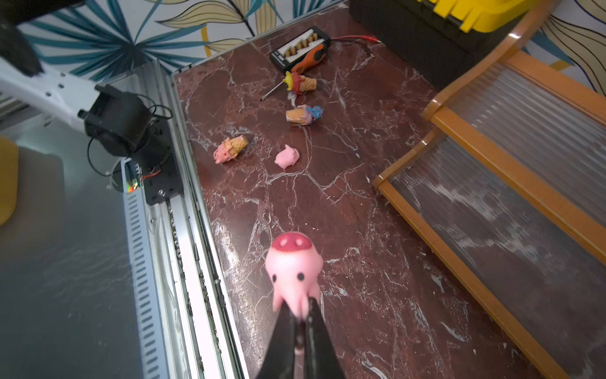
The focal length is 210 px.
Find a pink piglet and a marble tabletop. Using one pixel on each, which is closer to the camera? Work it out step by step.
Pink piglet: pixel (294, 266), depth ~ 8.3 cm
Marble tabletop: pixel (360, 147), depth ~ 42.0 cm
Comparison: 8.3 < 42.0
Answer: pink piglet
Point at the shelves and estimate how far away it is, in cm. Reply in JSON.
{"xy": [511, 173], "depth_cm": 20.6}
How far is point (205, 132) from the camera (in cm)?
47.8
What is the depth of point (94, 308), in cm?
35.7
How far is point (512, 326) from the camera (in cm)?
27.1
